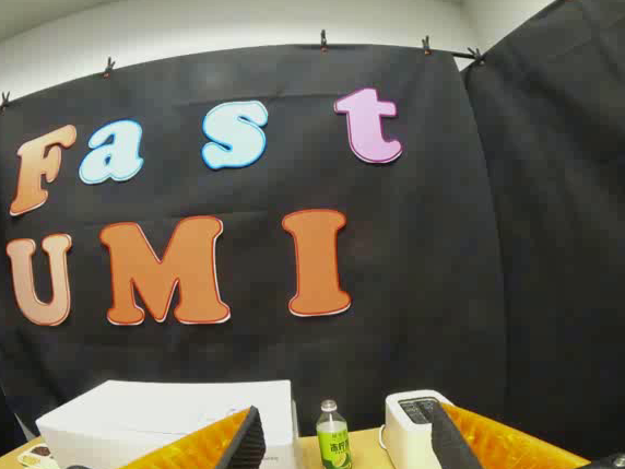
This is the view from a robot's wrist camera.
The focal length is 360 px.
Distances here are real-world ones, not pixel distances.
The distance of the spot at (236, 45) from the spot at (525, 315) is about 55 inches.
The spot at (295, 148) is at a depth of 37 inches.
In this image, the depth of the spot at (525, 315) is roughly 32 inches.
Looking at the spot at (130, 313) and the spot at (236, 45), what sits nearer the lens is the spot at (130, 313).
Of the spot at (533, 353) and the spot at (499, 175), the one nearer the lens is the spot at (533, 353).
